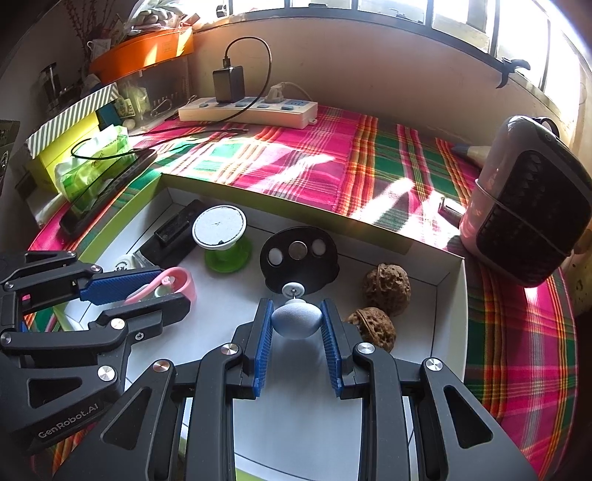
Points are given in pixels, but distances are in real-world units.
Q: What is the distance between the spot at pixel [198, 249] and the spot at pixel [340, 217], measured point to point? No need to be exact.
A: 4 inches
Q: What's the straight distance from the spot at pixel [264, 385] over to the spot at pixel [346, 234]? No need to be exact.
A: 4 inches
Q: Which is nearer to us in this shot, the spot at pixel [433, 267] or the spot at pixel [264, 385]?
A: the spot at pixel [264, 385]
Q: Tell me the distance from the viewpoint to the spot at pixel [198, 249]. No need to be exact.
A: 6 inches
